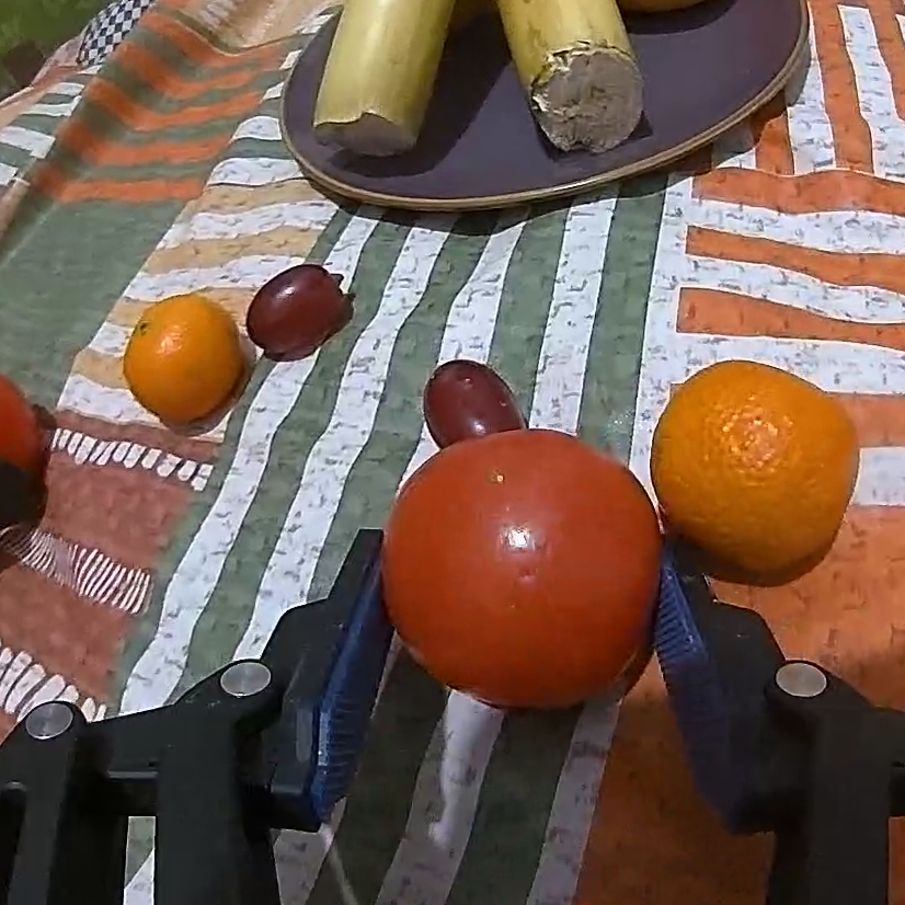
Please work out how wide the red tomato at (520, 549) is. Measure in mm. about 42 mm
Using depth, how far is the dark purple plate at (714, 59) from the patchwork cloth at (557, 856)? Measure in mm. about 216 mm
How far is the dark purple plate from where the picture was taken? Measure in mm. about 193 mm
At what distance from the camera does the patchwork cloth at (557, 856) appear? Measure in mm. about 88 mm
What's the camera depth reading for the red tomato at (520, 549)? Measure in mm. about 92 mm
